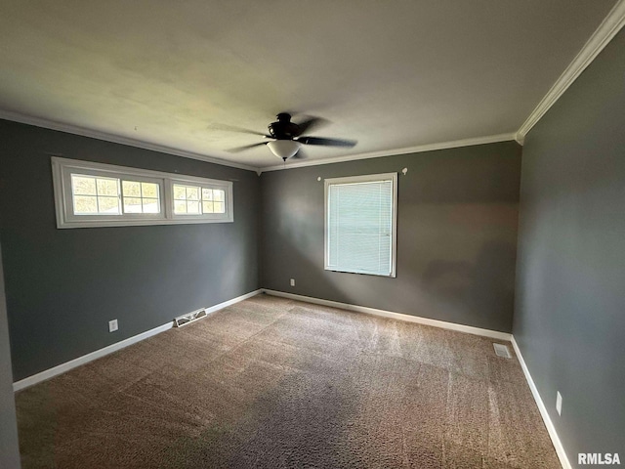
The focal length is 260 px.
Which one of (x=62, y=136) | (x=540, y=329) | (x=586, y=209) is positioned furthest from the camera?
(x=62, y=136)

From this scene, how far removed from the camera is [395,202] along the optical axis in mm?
3643

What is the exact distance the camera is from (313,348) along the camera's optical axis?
9.68 feet

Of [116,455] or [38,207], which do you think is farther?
[38,207]

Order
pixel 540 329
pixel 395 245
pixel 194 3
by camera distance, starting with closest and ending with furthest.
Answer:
1. pixel 194 3
2. pixel 540 329
3. pixel 395 245

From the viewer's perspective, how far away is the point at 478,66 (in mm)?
1547

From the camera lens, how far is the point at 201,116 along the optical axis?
2.31 meters

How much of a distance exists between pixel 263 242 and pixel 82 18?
397cm

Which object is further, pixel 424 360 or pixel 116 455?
pixel 424 360

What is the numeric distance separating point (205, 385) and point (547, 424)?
270 centimetres

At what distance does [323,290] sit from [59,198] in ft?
11.5

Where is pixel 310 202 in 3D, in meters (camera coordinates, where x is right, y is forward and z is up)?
(-0.04, 4.38, 0.54)

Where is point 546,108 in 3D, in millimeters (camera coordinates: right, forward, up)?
(1894, 2072, 1016)

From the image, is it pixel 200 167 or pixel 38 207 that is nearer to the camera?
pixel 38 207

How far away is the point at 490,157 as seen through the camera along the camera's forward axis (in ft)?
9.94

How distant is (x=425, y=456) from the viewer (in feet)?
5.33

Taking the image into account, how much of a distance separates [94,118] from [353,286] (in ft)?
12.1

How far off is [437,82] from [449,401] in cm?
245

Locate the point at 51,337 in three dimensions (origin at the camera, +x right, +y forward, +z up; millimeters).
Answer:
(-2520, 2469, -994)

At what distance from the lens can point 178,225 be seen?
3564mm

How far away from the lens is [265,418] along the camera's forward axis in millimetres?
1938

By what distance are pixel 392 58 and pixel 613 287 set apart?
1580mm

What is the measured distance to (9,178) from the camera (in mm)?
2211
